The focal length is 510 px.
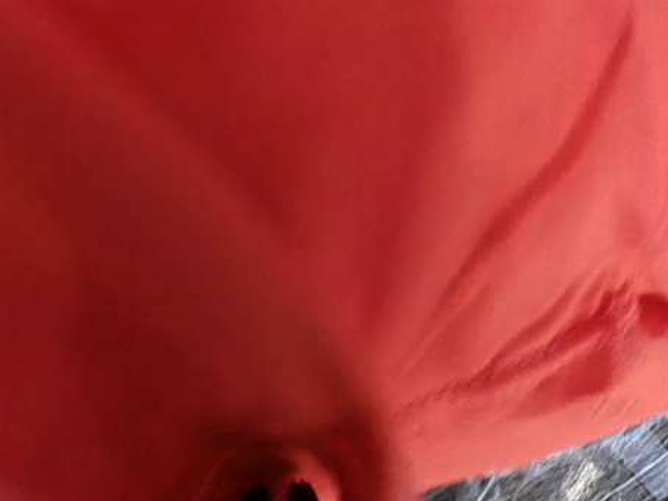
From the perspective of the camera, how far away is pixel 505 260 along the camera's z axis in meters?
0.09

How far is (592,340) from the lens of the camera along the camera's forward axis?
0.11 meters

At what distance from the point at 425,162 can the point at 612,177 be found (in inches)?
1.88

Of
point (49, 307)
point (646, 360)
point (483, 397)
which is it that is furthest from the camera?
point (646, 360)

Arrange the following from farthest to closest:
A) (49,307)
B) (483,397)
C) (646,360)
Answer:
(646,360), (483,397), (49,307)

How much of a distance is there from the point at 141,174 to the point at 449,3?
0.05 m

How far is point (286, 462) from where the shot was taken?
3.46 inches

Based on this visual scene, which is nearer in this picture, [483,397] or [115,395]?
[115,395]

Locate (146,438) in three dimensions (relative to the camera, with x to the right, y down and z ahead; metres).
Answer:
(-0.030, 0.031, 0.075)

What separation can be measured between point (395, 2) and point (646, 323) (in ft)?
0.35

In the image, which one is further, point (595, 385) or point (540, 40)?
point (595, 385)

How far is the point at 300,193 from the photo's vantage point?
68mm

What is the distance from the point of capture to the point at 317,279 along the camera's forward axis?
2.95 inches

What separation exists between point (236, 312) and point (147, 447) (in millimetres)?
29

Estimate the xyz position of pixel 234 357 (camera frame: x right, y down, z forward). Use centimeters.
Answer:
(-1.5, 1.6, 7.5)

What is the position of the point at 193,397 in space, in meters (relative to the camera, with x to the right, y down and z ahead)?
(-0.022, 0.023, 0.075)

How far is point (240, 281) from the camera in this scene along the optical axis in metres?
0.07

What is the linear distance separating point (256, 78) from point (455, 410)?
0.08m

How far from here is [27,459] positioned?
68 mm

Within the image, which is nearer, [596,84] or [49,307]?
[49,307]

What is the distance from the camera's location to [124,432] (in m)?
0.07

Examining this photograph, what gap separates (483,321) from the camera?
3.68 inches

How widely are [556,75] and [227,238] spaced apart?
0.06m
